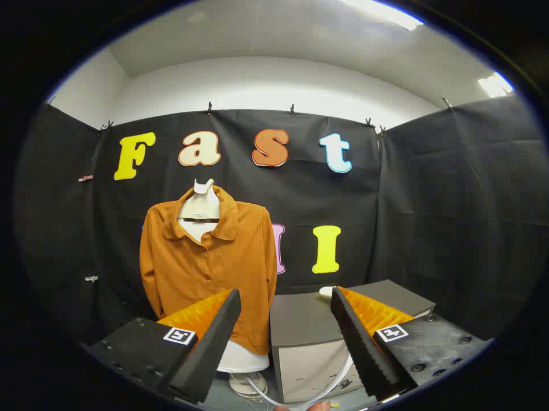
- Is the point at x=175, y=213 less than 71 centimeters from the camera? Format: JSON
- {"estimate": true}
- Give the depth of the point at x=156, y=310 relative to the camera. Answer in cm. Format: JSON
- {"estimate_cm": 44.5}
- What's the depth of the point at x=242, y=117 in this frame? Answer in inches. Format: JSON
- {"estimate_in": 37.8}
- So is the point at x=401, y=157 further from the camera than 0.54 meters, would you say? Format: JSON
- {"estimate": true}
